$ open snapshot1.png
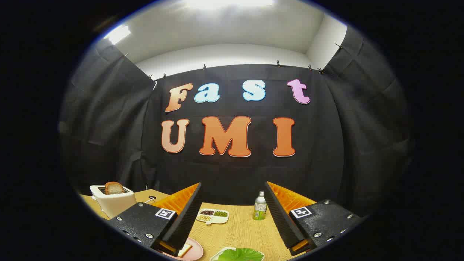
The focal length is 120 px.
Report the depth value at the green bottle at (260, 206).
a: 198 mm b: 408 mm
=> b
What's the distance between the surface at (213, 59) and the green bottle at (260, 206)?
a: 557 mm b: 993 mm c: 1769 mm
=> c
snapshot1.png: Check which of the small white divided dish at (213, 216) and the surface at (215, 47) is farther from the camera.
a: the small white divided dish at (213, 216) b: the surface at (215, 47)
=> b
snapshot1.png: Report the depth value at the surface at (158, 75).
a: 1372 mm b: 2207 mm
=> a
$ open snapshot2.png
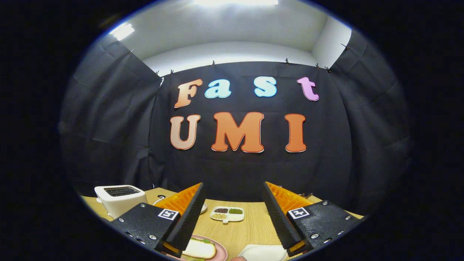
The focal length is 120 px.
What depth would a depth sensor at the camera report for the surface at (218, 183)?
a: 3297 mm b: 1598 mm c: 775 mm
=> c
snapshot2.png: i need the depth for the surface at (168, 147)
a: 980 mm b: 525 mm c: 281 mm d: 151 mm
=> a
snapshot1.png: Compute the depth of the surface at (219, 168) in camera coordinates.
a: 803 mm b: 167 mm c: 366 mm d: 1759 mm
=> a
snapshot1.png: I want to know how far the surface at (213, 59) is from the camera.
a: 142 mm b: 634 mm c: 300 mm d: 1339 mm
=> d
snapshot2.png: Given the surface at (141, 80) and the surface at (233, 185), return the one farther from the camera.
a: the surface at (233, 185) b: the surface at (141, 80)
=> b
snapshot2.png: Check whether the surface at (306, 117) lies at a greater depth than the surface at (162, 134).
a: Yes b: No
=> b
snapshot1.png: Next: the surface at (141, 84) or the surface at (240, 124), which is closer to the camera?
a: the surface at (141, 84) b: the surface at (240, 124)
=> b
